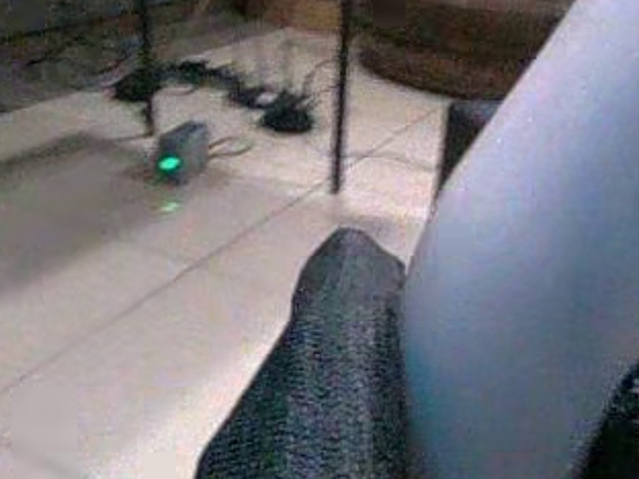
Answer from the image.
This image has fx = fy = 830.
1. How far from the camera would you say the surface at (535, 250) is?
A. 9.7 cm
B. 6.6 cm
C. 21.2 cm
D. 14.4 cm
B
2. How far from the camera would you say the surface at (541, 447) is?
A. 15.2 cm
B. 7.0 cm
B
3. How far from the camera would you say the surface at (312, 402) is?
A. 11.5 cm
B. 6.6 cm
B
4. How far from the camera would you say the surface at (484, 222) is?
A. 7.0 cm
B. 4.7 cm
A
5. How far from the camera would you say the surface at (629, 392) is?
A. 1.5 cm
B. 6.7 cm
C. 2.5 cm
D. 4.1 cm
B
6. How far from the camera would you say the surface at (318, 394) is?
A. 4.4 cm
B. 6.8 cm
B
